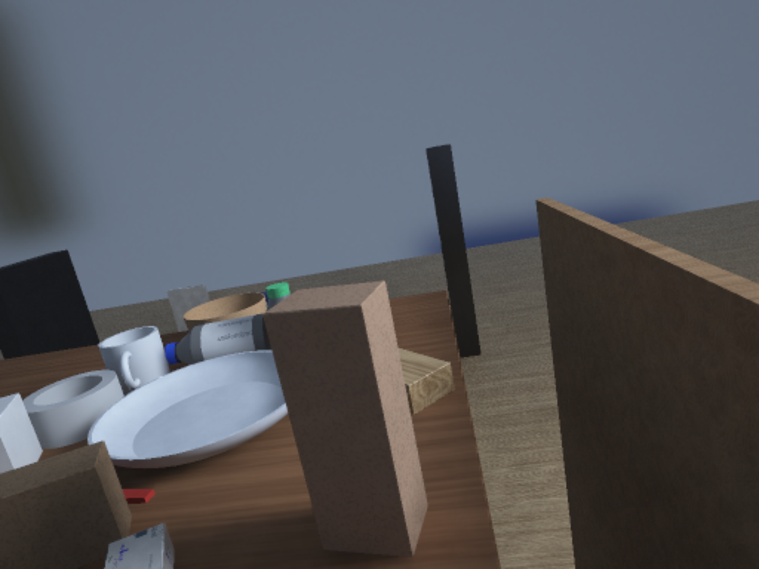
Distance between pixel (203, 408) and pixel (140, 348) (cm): 15.5
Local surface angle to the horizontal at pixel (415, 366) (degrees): 0
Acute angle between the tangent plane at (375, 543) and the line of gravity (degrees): 0
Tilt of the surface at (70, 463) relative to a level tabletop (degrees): 0
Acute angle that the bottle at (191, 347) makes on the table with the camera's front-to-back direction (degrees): 89
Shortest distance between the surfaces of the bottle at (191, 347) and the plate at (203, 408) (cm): 1.0
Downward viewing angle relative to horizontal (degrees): 14
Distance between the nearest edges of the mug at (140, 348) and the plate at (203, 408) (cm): 3.0
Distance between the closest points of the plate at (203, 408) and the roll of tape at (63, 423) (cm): 1.7
